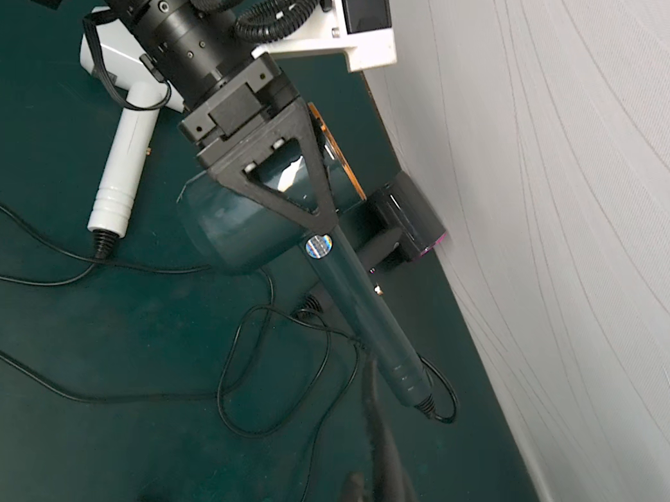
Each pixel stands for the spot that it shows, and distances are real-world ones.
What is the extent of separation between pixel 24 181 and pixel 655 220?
2.252ft

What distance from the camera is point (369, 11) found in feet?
0.92

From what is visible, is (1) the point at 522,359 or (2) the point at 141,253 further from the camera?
(1) the point at 522,359

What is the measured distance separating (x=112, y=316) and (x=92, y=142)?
0.621 ft

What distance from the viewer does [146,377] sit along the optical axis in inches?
18.70

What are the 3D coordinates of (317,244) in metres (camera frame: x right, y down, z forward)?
(-0.010, -0.004, 0.291)

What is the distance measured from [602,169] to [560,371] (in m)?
0.28

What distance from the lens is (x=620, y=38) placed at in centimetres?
44.6

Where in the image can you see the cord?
(451, 418)

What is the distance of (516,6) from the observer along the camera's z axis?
1.742ft

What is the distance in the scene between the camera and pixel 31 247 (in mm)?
462

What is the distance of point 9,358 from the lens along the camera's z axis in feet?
1.40

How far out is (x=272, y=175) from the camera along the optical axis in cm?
26.4

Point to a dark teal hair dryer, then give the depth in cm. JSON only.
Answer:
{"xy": [253, 229], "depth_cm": 27.4}

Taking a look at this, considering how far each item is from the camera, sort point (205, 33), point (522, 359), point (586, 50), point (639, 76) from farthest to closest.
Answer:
point (522, 359) → point (586, 50) → point (639, 76) → point (205, 33)

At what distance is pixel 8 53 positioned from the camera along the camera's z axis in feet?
1.66

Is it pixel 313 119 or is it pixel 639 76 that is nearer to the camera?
pixel 313 119

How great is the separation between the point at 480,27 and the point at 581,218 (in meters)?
0.28

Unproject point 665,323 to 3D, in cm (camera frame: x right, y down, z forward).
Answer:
(39.1, 8.0, 48.0)
